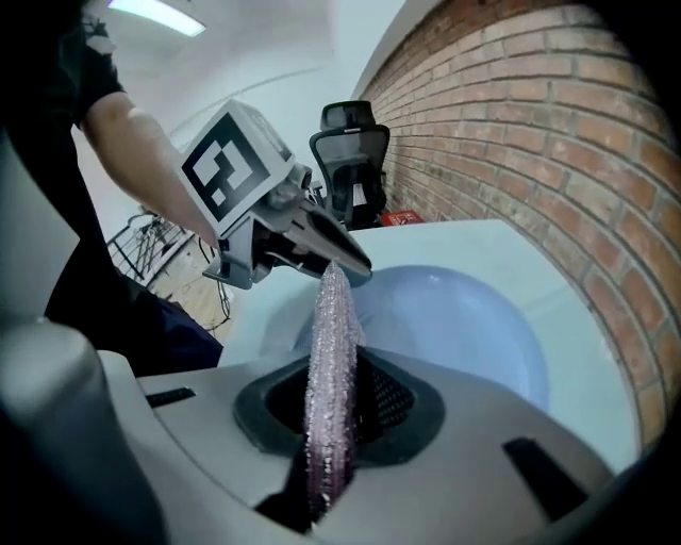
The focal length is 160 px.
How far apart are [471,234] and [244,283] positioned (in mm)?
405

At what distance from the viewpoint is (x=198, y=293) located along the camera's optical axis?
1575 millimetres

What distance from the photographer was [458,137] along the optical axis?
1.252ft

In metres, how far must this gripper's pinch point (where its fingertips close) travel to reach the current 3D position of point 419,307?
0.12

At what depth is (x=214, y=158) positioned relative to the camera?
72 mm

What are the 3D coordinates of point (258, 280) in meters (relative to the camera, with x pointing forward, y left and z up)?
(0.161, 0.091, -0.011)

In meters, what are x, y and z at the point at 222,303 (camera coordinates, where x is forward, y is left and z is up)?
(1.389, 1.206, -0.340)

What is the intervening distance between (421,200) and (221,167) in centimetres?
88.1

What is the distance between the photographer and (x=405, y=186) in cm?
90.1

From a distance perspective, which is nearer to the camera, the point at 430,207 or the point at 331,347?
the point at 331,347

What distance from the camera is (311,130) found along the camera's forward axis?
6.371ft

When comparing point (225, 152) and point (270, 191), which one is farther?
point (270, 191)

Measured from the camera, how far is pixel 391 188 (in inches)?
46.39

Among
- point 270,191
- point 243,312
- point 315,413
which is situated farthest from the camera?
point 243,312

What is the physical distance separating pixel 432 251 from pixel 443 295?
107 millimetres

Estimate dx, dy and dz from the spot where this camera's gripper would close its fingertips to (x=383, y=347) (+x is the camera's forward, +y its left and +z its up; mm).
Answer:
(47, -49, -26)

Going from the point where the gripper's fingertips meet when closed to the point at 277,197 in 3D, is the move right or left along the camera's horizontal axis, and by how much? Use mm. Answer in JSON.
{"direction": "left", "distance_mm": 40}

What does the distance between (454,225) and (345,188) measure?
3.068 feet

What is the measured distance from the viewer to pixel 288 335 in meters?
0.18

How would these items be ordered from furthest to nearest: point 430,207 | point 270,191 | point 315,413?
point 430,207 > point 270,191 > point 315,413

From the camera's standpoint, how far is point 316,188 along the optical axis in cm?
125.5

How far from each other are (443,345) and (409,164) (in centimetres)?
98.2

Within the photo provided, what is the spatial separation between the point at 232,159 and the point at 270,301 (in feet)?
0.61

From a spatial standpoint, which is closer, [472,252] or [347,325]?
[347,325]

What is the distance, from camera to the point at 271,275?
0.26m

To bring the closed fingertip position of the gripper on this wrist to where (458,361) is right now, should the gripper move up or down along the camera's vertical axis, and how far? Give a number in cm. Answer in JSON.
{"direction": "down", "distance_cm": 3.8}

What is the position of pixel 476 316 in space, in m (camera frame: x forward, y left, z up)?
(0.150, -0.153, -0.054)
